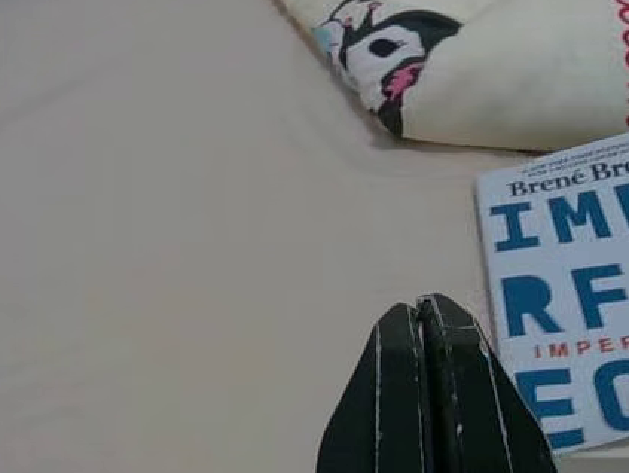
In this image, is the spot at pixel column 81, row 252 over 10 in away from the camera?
Yes.

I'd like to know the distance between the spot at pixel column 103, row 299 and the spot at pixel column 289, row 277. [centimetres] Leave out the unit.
10.8

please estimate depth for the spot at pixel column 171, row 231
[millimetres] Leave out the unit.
403

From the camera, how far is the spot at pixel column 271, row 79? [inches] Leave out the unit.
20.9

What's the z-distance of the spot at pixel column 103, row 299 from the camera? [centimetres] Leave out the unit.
36.6

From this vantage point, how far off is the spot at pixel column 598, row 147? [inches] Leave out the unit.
14.6

